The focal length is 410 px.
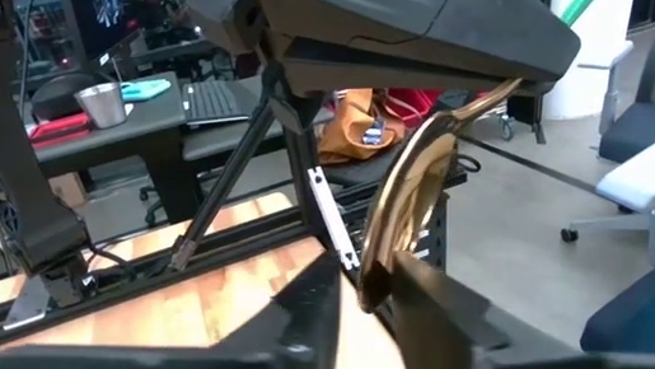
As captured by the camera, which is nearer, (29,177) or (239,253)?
(29,177)

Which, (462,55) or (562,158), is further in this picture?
(562,158)

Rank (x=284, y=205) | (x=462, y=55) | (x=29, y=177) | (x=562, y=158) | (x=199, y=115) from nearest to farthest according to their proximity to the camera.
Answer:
(x=462, y=55)
(x=29, y=177)
(x=284, y=205)
(x=199, y=115)
(x=562, y=158)

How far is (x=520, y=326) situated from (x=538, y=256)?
5.952ft

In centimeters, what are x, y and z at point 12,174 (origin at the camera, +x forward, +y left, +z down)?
(44.9, 35.6, -1.1)

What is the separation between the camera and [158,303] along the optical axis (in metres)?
0.54

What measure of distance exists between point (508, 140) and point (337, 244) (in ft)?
7.93

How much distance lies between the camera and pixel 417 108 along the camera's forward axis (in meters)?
1.64

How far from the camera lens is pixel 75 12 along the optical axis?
2.560 ft

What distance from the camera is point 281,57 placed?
0.459 feet

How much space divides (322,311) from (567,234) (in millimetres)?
1899

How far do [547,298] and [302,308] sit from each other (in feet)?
5.41

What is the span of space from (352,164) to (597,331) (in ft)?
2.95

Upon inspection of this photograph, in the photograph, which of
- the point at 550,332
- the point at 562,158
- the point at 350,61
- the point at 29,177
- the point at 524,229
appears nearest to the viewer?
the point at 350,61

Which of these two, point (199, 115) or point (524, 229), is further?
point (524, 229)

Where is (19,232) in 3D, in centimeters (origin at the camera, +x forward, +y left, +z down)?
(47.5, 36.9, 5.7)

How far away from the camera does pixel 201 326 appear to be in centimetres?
49.2

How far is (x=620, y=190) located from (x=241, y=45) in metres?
0.80

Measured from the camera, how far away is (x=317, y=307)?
72mm

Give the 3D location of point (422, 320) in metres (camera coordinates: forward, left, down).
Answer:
(0.078, -0.018, 0.026)

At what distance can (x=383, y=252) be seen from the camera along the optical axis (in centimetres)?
9.9

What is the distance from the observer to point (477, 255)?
1726 mm

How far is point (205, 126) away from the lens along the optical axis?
3.145 ft
